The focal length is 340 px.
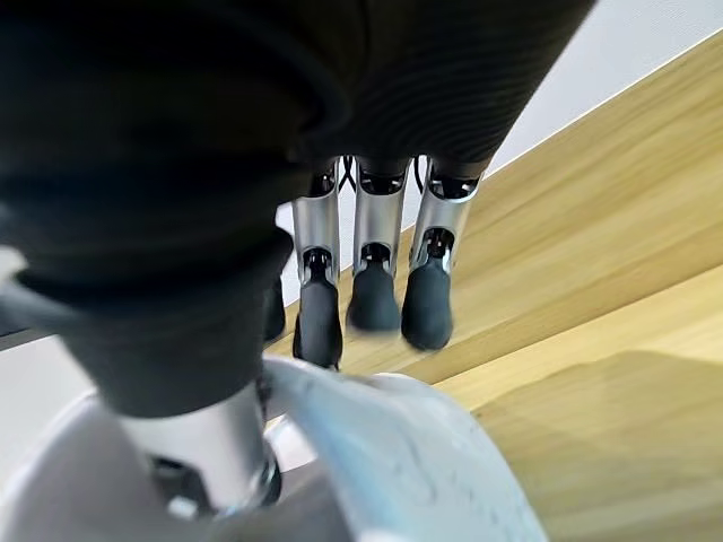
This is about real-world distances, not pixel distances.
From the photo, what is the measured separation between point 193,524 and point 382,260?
0.10m

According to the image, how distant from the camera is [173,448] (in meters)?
0.06

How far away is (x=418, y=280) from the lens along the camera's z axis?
123mm

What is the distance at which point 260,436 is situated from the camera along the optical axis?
0.07m

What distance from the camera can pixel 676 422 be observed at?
0.267 feet

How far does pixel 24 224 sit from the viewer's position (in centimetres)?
3.8

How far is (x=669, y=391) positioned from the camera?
8.9 cm

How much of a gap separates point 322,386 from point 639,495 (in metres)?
0.07

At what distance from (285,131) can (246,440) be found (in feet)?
0.20

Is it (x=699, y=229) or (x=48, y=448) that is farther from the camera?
(x=699, y=229)

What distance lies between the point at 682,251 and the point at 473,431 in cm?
9.9

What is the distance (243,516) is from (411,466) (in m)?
0.05

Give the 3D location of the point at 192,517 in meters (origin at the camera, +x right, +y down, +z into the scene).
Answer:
(-0.035, 0.050, 0.073)

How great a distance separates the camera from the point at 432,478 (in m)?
0.07

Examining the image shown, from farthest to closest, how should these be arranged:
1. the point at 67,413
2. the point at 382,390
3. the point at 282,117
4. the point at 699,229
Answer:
the point at 699,229
the point at 382,390
the point at 67,413
the point at 282,117

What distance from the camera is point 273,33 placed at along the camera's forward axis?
3.7 centimetres

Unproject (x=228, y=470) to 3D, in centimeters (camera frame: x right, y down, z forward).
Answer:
(-2.5, 3.7, 6.9)

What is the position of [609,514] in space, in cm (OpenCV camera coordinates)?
(5.8, 5.2, 7.6)

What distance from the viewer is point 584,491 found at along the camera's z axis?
3.26 inches

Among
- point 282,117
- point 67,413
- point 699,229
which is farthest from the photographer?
point 699,229

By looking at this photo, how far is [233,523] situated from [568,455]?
93mm

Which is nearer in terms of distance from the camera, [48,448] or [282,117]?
[282,117]

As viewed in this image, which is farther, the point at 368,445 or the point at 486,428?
the point at 486,428
